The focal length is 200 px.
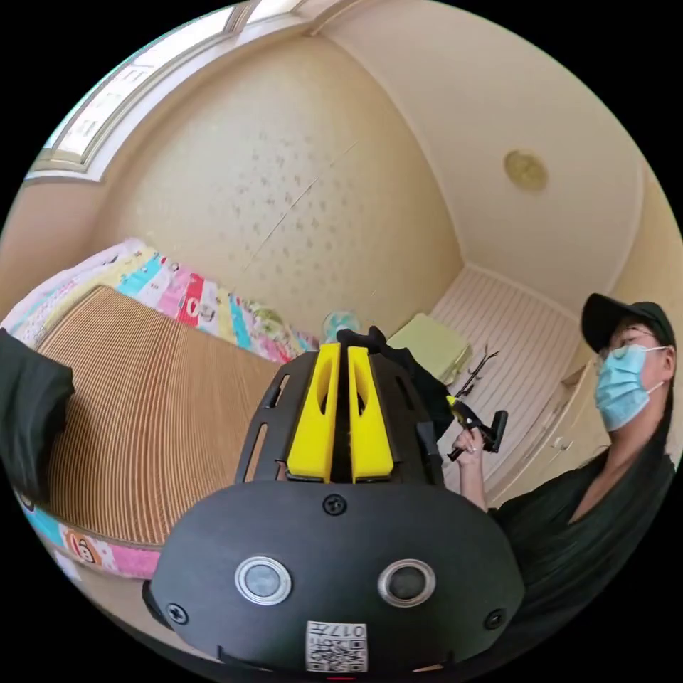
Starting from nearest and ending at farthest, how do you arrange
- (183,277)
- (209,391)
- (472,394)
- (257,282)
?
1. (209,391)
2. (183,277)
3. (257,282)
4. (472,394)

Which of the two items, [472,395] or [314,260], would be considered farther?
[472,395]

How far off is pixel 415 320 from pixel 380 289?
3.203ft

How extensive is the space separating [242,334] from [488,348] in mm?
3230

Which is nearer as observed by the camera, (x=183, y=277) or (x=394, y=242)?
(x=183, y=277)

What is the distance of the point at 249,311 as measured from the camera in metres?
1.665

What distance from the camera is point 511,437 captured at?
2.065 meters

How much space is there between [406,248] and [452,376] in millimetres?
1979

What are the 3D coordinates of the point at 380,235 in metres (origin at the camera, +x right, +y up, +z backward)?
(0.441, 1.305, -2.107)

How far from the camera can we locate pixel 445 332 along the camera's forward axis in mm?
2817

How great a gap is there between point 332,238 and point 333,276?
411 mm

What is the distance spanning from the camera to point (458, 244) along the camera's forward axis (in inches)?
111.45

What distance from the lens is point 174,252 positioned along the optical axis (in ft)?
3.933

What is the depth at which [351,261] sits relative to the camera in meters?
2.125

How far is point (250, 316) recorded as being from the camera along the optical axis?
1.610 m

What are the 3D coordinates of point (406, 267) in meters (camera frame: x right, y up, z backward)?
(0.881, 1.106, -2.546)

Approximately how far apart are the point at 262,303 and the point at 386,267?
1.571 metres

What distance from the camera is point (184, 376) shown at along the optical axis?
24.84 inches

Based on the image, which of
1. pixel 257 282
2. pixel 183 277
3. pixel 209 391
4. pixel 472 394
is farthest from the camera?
pixel 472 394

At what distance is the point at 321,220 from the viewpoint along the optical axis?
1.723 m

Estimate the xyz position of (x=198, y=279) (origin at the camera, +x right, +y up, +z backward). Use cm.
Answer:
(-119.7, 56.0, -134.8)

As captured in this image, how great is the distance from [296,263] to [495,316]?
3.051 meters

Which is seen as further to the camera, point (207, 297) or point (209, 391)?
point (207, 297)
